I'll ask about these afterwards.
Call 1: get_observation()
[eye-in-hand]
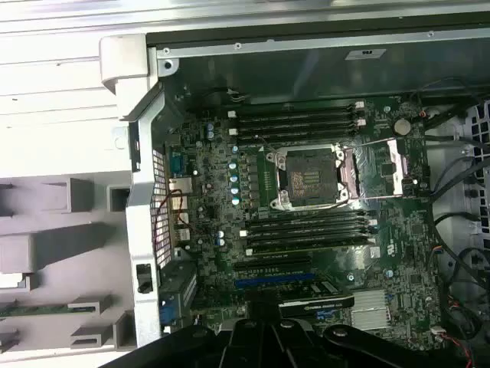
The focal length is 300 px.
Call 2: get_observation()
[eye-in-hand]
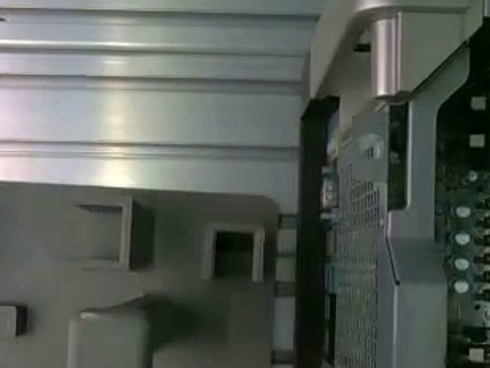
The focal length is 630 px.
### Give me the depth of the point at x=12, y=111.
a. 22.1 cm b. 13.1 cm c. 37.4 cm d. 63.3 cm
c

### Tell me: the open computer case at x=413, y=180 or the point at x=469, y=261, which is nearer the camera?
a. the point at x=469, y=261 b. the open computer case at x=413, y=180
b

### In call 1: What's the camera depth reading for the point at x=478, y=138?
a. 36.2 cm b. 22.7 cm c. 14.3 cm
a

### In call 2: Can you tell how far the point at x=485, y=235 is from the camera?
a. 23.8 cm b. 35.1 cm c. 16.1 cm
b

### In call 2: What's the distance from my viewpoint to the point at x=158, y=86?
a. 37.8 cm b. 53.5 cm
a

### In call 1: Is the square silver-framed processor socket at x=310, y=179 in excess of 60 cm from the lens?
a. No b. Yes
a

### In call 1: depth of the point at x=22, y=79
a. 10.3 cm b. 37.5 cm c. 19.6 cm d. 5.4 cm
b

